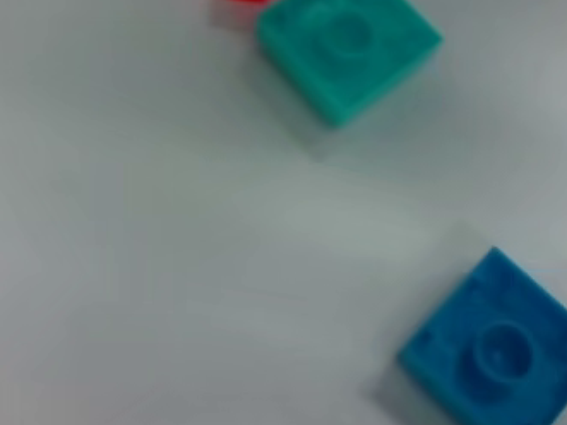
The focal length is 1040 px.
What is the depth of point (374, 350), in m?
0.231
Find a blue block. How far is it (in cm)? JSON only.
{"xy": [501, 353], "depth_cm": 22.1}
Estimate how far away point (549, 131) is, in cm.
25.2
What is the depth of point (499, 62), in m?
0.258
